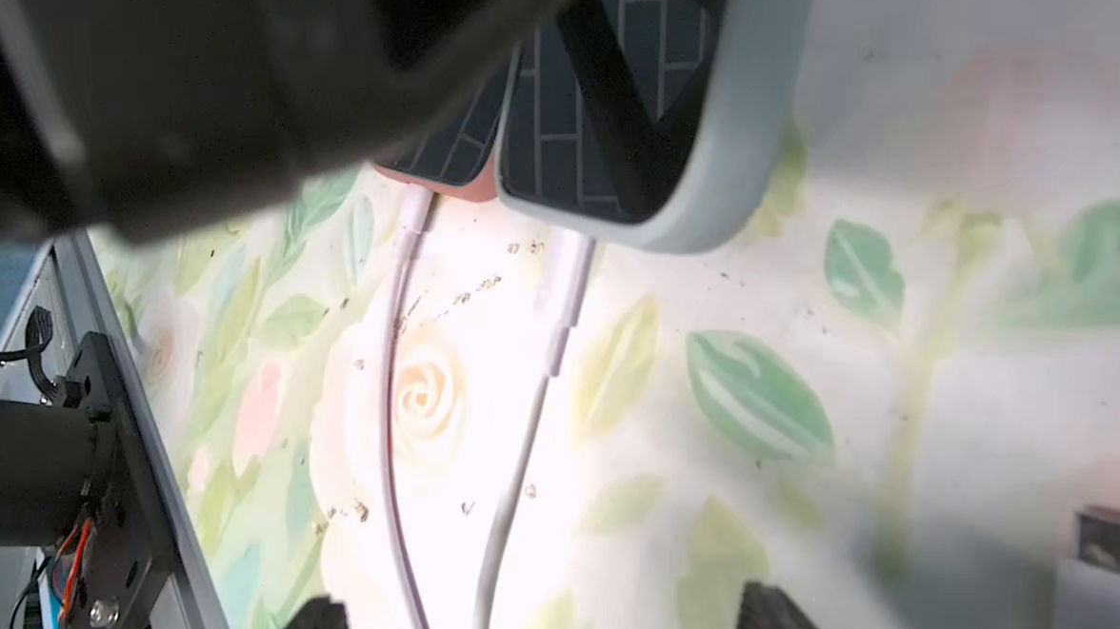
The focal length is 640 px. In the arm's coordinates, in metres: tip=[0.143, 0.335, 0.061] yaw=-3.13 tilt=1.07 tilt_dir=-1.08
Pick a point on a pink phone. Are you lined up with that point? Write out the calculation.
Pink phone: at (451, 185)
Going straight down, the gripper lands at: (696, 604)
Error right in the image ≈ -0.062 m
Error up in the image ≈ 0.107 m
Image right, in the arm's axes = (cos(yaw), sin(yaw)) = (cos(-3.13), sin(-3.13)) = (-1.000, -0.012)
Image up, in the arm's axes = (-sin(yaw), cos(yaw)) = (0.012, -1.000)
Move = error right × image right + error up × image up = -0.062 × (-1.000, -0.012) + 0.107 × (0.012, -1.000) = (0.063, -0.106) m
Goal = tip + move = (0.143, 0.335) + (0.063, -0.106) = (0.206, 0.229) m
Distance to move = √(0.063² + (-0.106)²) = 0.123 m
Lined up (within 0.02 m)? 0.123 ≥ 0.02, so no
